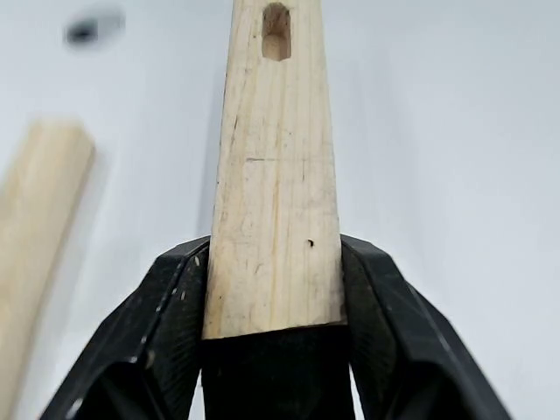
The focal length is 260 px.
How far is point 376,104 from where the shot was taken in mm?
213

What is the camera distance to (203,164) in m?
0.195

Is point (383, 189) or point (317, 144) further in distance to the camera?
point (383, 189)

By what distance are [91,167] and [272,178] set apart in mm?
171

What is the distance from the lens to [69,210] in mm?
161

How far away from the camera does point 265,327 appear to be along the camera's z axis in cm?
7.3

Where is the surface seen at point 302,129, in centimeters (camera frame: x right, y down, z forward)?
(1.0, -3.7, 10.0)

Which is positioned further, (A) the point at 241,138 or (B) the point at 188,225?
(B) the point at 188,225

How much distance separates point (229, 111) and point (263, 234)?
5.2 centimetres

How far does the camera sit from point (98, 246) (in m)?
0.172

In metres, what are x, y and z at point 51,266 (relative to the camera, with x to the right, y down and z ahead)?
(-0.125, 0.022, 0.147)

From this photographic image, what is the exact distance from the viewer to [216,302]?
3.01 inches

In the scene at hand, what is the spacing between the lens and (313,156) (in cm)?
9.7

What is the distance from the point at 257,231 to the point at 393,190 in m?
0.129

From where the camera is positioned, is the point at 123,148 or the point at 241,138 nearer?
the point at 241,138

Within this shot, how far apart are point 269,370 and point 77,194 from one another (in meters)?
0.171

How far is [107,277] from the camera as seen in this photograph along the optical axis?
0.161 m

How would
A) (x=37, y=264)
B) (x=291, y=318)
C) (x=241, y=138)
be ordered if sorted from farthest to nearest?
(x=37, y=264), (x=241, y=138), (x=291, y=318)

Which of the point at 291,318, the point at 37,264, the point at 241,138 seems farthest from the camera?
the point at 37,264

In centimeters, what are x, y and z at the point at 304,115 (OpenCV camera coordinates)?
(1.1, -4.3, 10.2)

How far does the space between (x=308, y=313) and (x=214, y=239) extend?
0.037 metres

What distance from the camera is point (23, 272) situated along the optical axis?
0.141 metres

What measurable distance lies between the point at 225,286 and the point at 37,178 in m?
0.166
